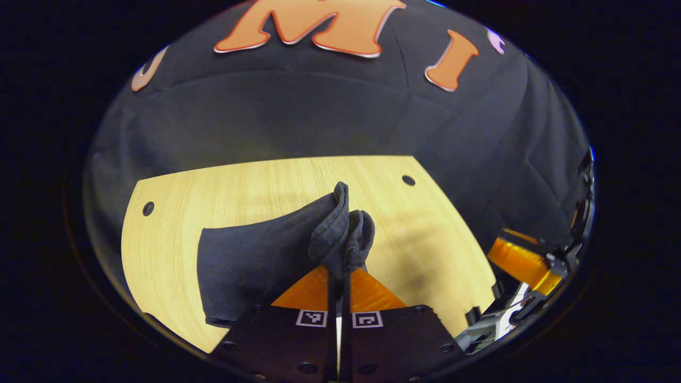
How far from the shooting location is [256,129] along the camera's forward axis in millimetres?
341

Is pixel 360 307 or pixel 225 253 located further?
pixel 225 253

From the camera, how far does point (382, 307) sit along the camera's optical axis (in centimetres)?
7.4

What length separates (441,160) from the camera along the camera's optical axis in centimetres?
65.8

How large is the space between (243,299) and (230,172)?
0.373 m

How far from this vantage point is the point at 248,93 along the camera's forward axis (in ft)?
0.829

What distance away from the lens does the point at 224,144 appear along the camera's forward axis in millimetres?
346

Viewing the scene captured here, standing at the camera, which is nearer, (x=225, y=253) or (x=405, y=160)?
(x=225, y=253)

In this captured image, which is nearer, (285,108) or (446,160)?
(285,108)

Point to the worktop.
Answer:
(249,180)

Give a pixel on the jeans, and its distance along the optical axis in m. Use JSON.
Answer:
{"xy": [256, 261], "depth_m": 0.258}

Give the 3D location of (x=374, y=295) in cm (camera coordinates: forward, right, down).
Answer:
(8.8, 2.2, 7.1)

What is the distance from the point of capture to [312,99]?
30.9 centimetres

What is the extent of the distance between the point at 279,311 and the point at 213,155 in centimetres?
47.2

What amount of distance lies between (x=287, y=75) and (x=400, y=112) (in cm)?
29.6

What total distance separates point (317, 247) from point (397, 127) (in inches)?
17.34

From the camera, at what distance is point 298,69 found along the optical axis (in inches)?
9.20

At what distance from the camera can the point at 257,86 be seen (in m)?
0.245

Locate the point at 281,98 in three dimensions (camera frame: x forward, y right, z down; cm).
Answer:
(28.7, -12.0, -23.0)
